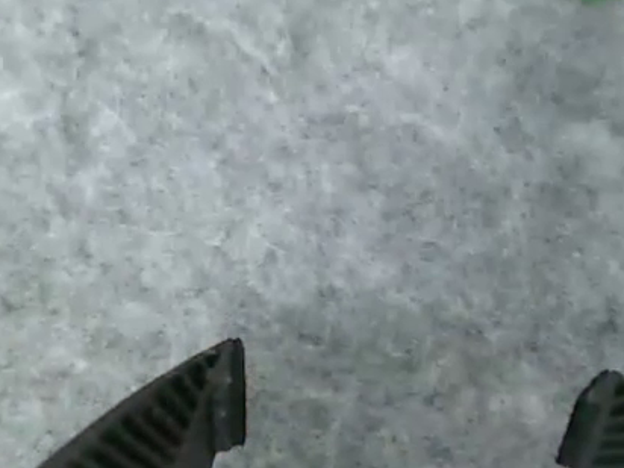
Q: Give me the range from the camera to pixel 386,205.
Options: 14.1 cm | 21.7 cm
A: 14.1 cm
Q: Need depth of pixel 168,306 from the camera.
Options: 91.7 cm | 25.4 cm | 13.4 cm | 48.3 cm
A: 13.4 cm
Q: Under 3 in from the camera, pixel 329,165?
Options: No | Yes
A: No
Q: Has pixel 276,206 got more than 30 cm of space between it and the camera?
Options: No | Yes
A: No
